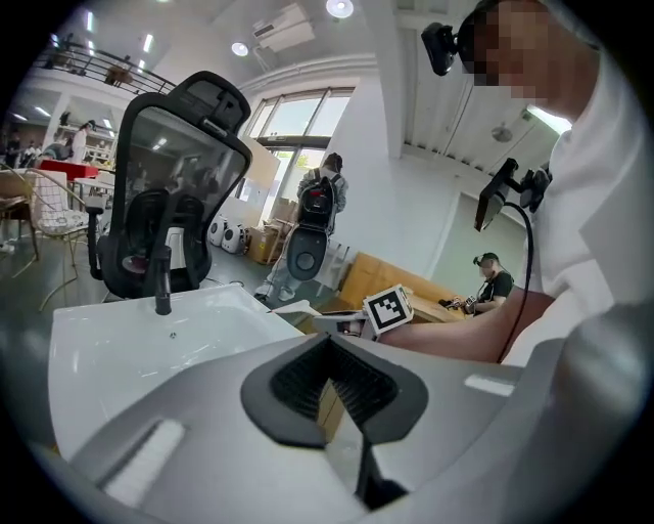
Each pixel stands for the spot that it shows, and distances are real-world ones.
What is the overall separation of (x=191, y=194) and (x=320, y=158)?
3233 mm

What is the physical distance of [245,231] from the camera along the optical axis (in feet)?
7.733

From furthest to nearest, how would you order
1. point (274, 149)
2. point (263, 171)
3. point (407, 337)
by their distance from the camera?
point (274, 149) > point (263, 171) > point (407, 337)

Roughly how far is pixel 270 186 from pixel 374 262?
8.740 feet

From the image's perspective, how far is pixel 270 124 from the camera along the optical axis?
136.12 inches

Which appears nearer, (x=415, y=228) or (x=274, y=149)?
(x=415, y=228)

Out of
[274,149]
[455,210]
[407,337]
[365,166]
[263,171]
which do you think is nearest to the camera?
[407,337]

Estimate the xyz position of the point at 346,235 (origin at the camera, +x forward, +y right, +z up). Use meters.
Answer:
(2.449, 0.337, 0.381)

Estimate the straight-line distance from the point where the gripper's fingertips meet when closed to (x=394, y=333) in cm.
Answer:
18.2

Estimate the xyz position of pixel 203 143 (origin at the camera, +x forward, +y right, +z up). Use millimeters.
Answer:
(361, -409, 388)

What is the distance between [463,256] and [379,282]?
4.509ft

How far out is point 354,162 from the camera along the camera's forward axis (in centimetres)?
238.4

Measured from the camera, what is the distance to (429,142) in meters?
1.720

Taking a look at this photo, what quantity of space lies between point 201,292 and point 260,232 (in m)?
1.990

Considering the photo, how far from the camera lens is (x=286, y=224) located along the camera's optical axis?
2.515 metres

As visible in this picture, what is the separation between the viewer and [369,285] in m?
2.288

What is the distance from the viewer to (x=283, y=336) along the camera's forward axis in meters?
0.428

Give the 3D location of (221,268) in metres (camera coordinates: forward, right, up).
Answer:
(1.638, -1.254, -0.110)

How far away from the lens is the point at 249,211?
9.419 feet

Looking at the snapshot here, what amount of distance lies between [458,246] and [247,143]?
3809mm

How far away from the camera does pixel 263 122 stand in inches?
140.36

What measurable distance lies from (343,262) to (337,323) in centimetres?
198.2

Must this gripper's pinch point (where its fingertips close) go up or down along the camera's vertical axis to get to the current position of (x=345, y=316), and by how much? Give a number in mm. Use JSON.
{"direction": "down", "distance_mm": 61}

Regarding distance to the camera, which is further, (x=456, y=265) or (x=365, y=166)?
(x=365, y=166)

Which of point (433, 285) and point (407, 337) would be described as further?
point (433, 285)

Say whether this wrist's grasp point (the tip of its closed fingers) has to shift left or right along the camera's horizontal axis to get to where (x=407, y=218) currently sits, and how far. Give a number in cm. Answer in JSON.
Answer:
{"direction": "right", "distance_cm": 121.4}

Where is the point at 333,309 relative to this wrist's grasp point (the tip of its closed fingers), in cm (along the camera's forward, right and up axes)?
(186.1, 9.2, -60.7)
